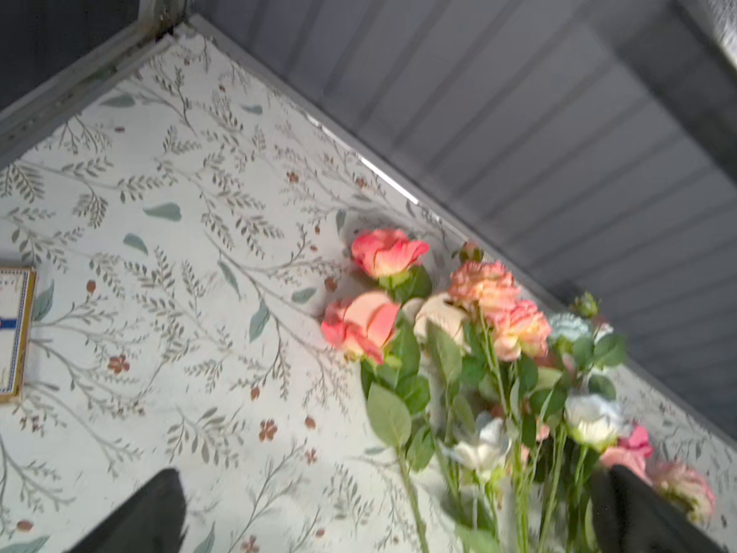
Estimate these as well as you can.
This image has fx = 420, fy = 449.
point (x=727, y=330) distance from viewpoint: 61.0 centimetres.
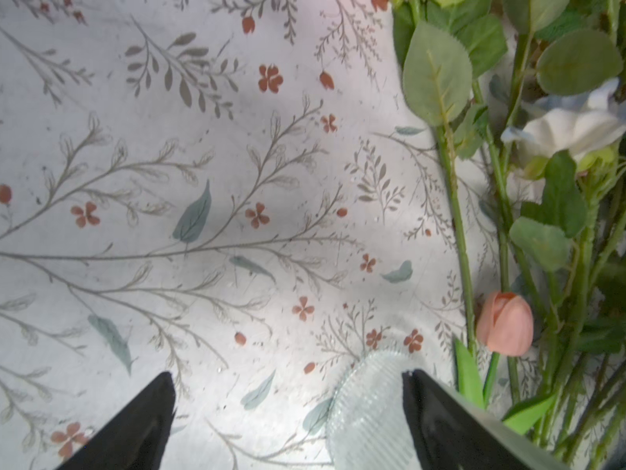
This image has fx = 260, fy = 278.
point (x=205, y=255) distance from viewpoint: 14.5 centimetres.
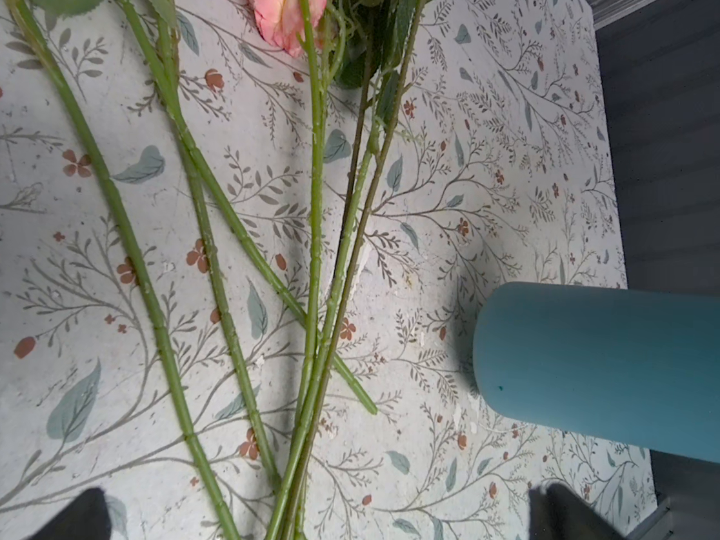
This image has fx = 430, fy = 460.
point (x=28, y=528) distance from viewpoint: 15.6 centimetres.
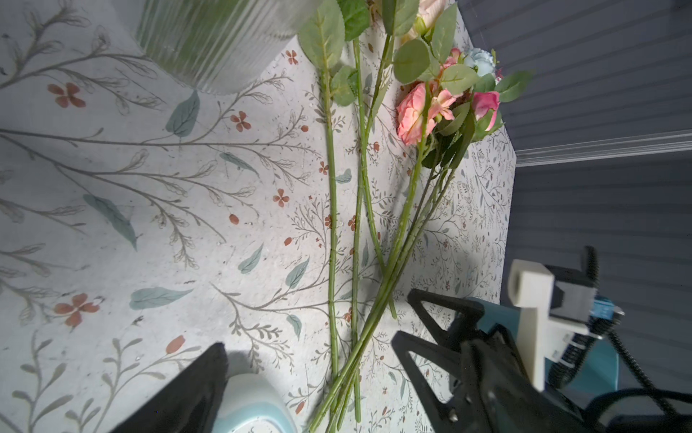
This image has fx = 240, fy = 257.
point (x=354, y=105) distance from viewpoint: 26.7 centimetres.
